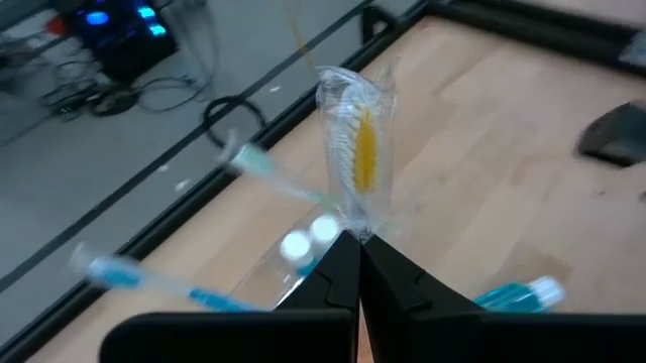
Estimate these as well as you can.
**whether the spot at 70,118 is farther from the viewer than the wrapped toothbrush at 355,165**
yes

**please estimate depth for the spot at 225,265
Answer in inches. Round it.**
approx. 14 in

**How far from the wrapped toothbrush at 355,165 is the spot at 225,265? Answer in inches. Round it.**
approx. 12 in

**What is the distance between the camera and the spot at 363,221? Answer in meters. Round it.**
approx. 0.10 m

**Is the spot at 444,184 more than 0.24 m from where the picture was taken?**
yes

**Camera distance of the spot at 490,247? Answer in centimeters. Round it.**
approx. 32 cm

